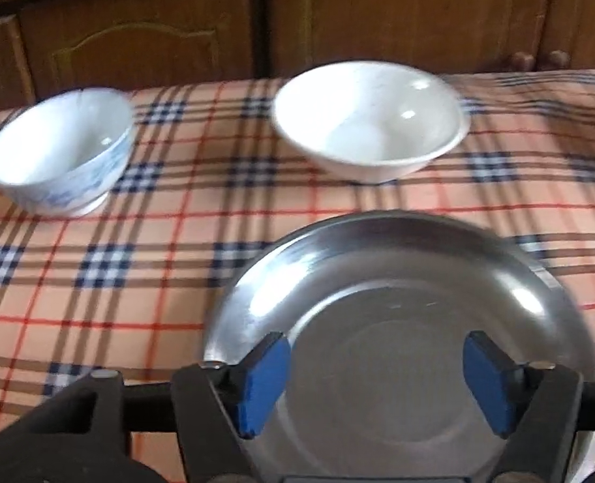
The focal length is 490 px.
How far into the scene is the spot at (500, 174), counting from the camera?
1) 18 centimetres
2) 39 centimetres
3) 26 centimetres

2

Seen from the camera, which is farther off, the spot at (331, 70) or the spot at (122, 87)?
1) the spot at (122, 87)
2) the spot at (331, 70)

1

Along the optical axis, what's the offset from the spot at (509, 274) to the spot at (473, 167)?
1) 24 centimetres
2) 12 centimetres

2

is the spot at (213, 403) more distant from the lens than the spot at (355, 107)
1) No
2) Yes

1

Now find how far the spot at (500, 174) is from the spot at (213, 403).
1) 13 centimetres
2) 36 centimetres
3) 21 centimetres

2

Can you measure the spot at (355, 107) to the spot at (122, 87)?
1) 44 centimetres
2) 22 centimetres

1

